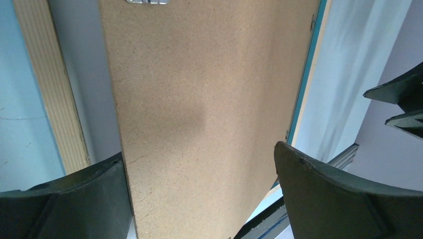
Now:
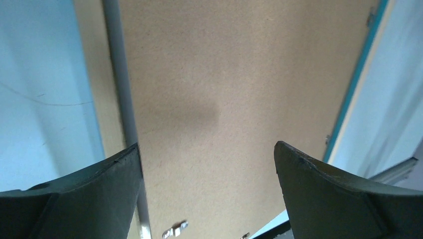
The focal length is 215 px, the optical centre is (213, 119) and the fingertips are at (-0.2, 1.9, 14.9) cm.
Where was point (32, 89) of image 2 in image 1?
out of view
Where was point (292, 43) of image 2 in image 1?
[260, 50]
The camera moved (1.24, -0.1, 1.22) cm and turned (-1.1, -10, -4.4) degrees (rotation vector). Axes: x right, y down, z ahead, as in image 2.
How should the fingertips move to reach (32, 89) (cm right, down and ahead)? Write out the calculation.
In image 1: out of view, so can't triangulate
Depth ≈ 14.2 cm
Right of the camera = (x - centre x) * depth / focal length = (32 - 213) * 14.2 / 215 = -12.0 cm
Down from the camera = (y - centre y) * depth / focal length = (89 - 119) * 14.2 / 215 = -2.0 cm
From the fingertips = (right, down, depth) - fingertips = (-12.0, -2.0, 14.2) - (-0.2, 1.9, 14.9) = (-11.8, -3.9, -0.7) cm
Between the fingers? no
